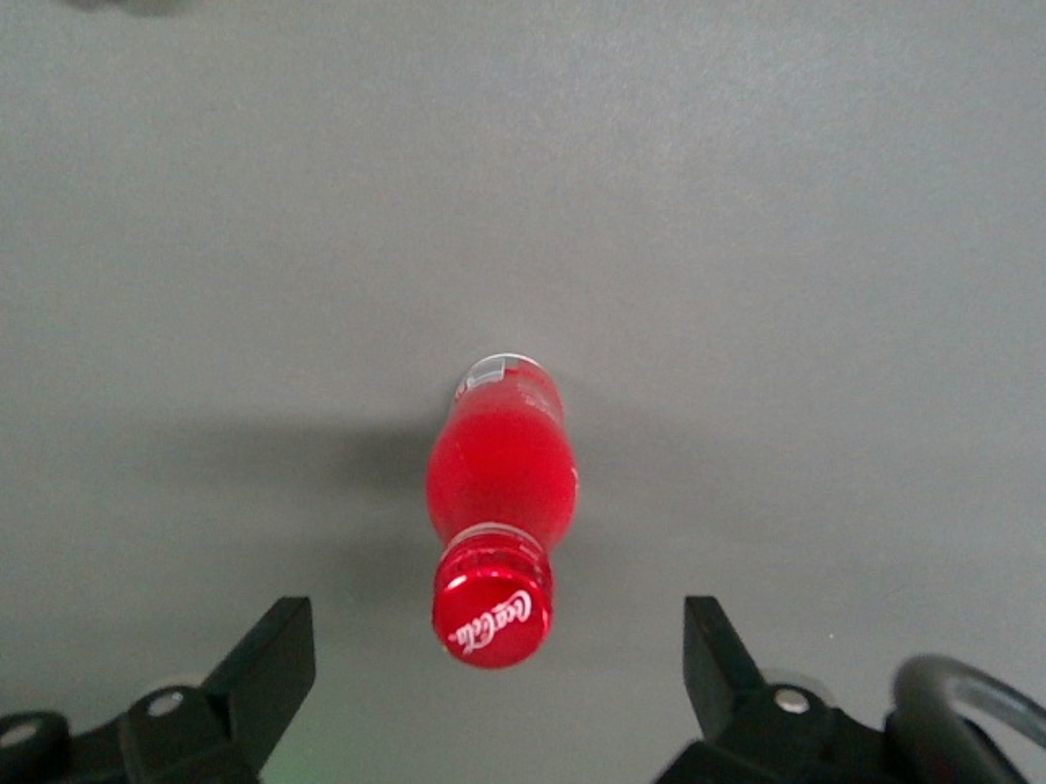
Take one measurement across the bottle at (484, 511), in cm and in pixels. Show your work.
Real span ≈ 4.1 cm
Opposite edges: (429, 511), (572, 511)
Apparent span = 572 − 429 = 143 px
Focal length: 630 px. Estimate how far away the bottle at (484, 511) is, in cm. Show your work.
Depth = focal length × real span ÷ apparent span = 630 × 4.1 ÷ 143 = 18.1 cm
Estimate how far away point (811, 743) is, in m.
0.09
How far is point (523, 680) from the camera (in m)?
0.35
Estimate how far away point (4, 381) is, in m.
0.30
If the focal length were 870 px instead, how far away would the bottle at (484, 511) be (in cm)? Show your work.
Depth = focal length × real span ÷ apparent span = 870 × 4.1 ÷ 143 = 24.9 cm
